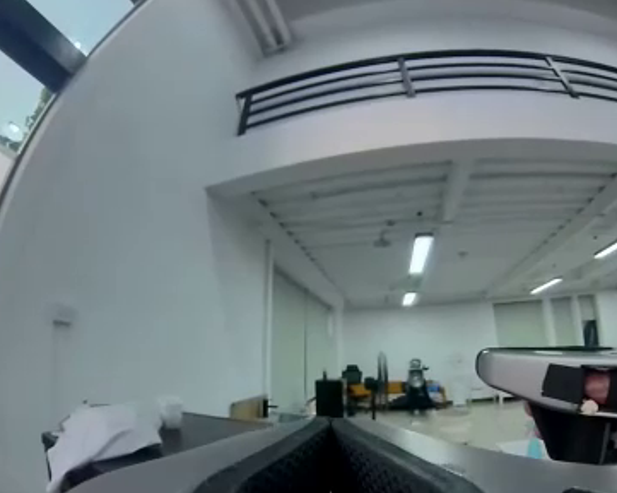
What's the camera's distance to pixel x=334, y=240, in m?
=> Approximately 3.56 meters
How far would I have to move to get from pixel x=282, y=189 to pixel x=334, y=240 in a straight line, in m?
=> Approximately 1.26 meters
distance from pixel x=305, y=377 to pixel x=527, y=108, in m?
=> Approximately 4.46 meters
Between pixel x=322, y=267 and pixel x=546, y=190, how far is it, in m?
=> Approximately 3.46 meters
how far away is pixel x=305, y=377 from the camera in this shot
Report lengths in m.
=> Approximately 4.02 meters
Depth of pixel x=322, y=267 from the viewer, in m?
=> Approximately 4.57 meters
